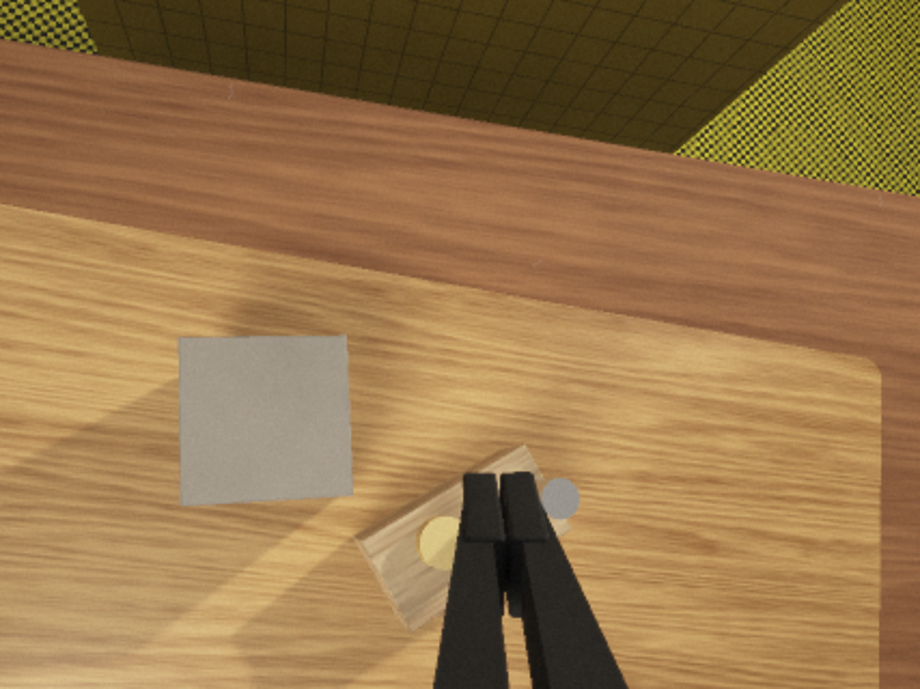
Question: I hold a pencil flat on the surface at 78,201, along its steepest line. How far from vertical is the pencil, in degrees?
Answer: 90

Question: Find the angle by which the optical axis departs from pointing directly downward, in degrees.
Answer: 19

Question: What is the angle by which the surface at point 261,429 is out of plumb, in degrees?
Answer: 90

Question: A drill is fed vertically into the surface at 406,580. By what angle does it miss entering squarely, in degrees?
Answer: 0

